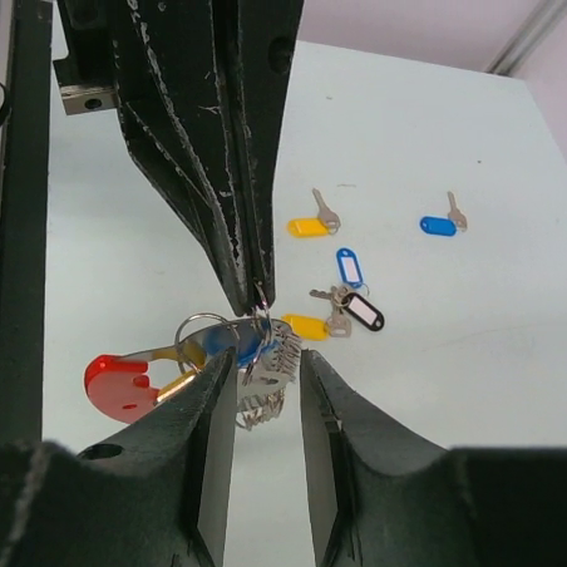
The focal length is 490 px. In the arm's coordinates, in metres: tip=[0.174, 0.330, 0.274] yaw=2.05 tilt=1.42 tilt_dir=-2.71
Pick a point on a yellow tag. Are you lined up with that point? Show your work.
Yellow tag: pixel (306, 226)
Going straight down, the gripper lands at: (167, 494)
Error right in the picture ≈ 0.114 m
Error up in the picture ≈ 0.264 m
Picture right, in the arm's axes = (cos(yaw), sin(yaw)) = (cos(2.05), sin(2.05)) = (-0.461, 0.887)
Picture up, in the arm's axes = (-sin(yaw), cos(yaw)) = (-0.887, -0.461)
Move = error right × picture right + error up × picture up = 0.114 × (-0.461, 0.887) + 0.264 × (-0.887, -0.461) = (-0.287, -0.021) m
New position = tip + move = (0.174, 0.330) + (-0.287, -0.021) = (-0.113, 0.309) m
Length of the move = √((-0.287)² + (-0.021)²) = 0.288 m
Lined up (within 0.02 m)? 0.288 ≥ 0.02, so no
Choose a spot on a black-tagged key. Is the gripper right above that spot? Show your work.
Black-tagged key: pixel (359, 307)
Going straight down, the gripper lands at: (167, 494)
Error right in the picture ≈ 0.165 m
Error up in the picture ≈ 0.177 m
Picture right, in the arm's axes = (cos(yaw), sin(yaw)) = (cos(2.05), sin(2.05)) = (-0.461, 0.887)
Picture up, in the arm's axes = (-sin(yaw), cos(yaw)) = (-0.887, -0.461)
Move = error right × picture right + error up × picture up = 0.165 × (-0.461, 0.887) + 0.177 × (-0.887, -0.461) = (-0.233, 0.065) m
New position = tip + move = (0.174, 0.330) + (-0.233, 0.065) = (-0.059, 0.395) m
Length of the move = √((-0.233)² + 0.065²) = 0.242 m
Lined up (within 0.02 m)? 0.242 ≥ 0.02, so no
